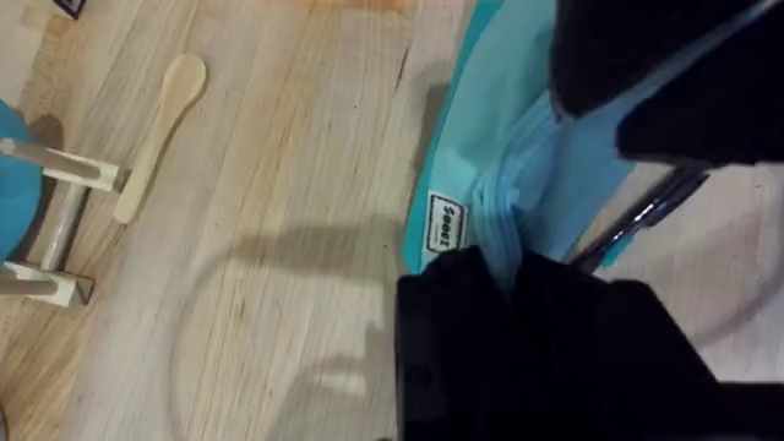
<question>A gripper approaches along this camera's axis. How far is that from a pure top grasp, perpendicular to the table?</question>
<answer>8 degrees</answer>
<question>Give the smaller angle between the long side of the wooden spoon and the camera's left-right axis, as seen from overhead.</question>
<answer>73 degrees</answer>
